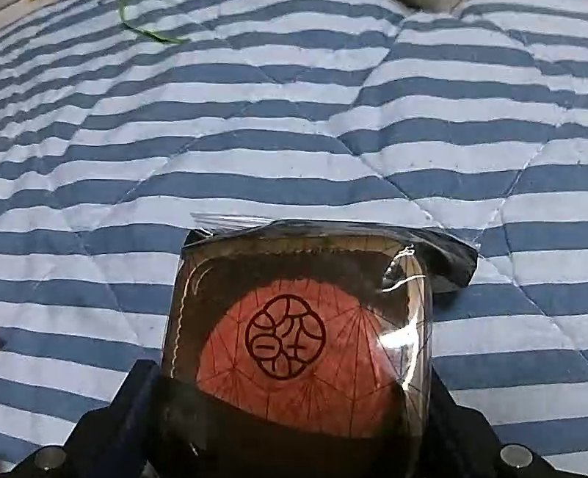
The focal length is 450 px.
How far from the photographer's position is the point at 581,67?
0.15 metres

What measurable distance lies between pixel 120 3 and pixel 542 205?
25.9 centimetres

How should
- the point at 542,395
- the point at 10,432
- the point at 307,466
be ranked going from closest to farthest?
the point at 307,466 < the point at 542,395 < the point at 10,432

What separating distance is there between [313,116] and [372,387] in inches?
4.17

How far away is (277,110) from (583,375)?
0.454 ft

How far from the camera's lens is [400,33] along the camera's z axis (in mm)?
177

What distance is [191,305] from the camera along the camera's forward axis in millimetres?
104

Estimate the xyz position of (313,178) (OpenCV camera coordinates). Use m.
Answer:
(0.006, -0.020, 0.149)

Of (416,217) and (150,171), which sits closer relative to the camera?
(416,217)

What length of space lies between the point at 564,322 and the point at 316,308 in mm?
75

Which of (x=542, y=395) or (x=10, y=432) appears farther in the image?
(x=10, y=432)

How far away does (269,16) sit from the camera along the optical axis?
196 millimetres

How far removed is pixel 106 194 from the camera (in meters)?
0.16

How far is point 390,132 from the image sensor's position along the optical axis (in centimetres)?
15.3

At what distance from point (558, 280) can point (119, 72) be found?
209 mm

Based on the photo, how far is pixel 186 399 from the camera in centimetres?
9.6

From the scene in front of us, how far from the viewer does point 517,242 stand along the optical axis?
12.6cm

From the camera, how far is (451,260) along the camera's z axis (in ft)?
0.37

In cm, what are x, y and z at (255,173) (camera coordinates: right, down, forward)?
(-1.3, -2.2, 15.5)

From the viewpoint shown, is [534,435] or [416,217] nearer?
[534,435]

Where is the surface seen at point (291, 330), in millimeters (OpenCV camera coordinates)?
(0, 20, 96)

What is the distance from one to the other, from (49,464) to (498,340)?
114mm

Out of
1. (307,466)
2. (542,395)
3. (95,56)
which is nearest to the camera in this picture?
(307,466)
